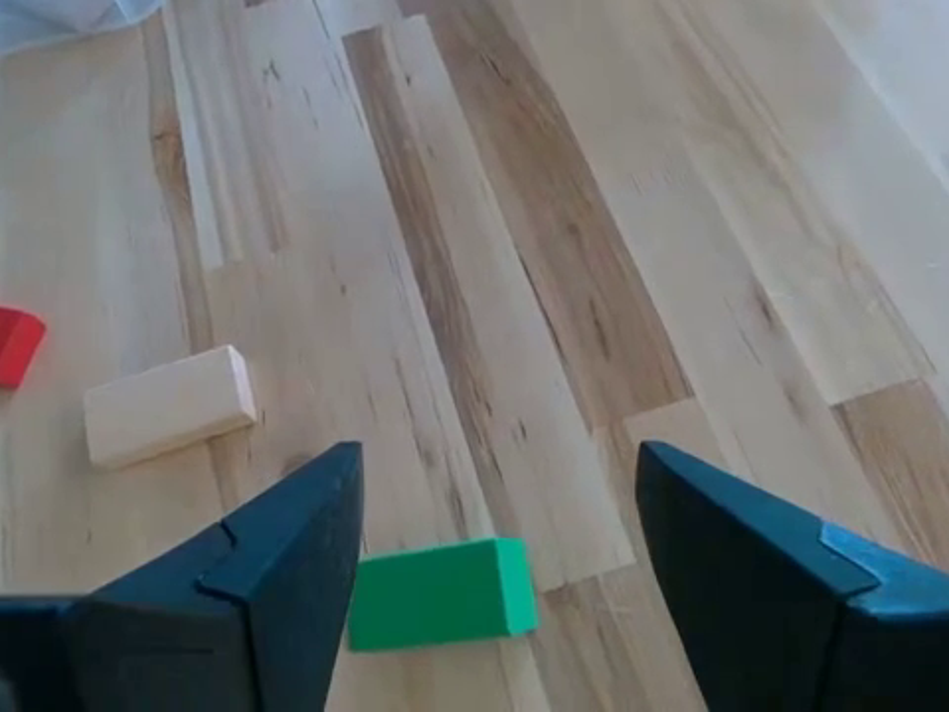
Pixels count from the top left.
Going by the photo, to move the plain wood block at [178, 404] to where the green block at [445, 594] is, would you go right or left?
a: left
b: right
b
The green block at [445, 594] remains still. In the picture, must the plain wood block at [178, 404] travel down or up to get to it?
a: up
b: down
b
